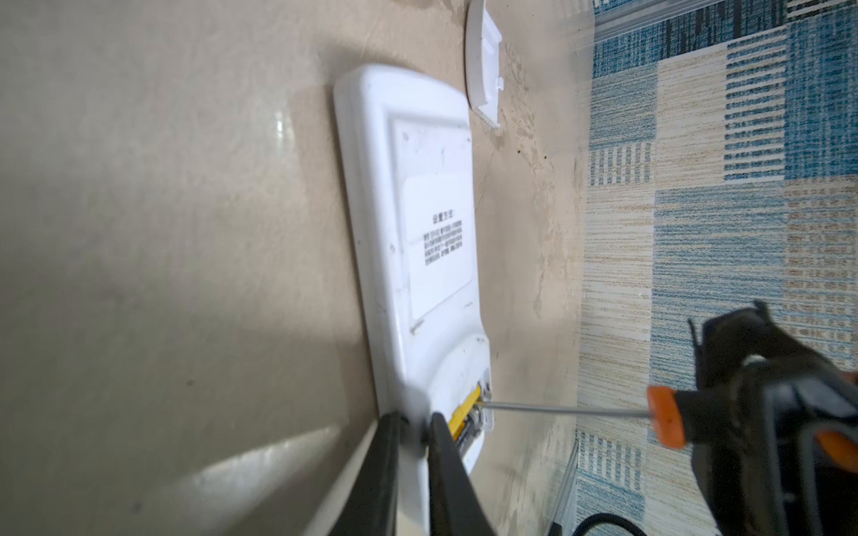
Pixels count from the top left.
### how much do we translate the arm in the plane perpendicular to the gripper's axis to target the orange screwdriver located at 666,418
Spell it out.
right by eighty-four millimetres, up by one millimetre

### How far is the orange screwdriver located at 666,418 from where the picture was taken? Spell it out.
ninety-seven millimetres

